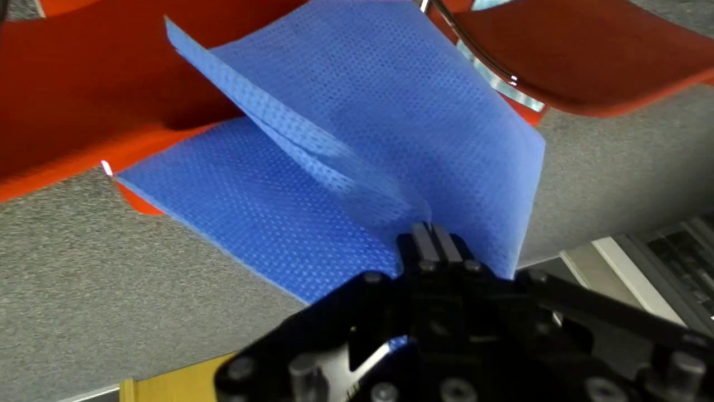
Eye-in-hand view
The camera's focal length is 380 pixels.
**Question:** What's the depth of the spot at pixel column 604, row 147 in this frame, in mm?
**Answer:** About 2355 millimeters

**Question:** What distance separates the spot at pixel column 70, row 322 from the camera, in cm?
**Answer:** About 172.9 centimeters

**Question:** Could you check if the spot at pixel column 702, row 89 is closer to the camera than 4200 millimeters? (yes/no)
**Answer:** Yes

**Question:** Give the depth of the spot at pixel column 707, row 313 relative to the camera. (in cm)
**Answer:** About 397.8 centimeters

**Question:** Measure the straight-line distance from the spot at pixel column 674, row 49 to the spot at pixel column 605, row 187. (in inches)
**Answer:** About 117.6 inches

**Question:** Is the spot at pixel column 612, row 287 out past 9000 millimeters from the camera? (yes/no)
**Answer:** No

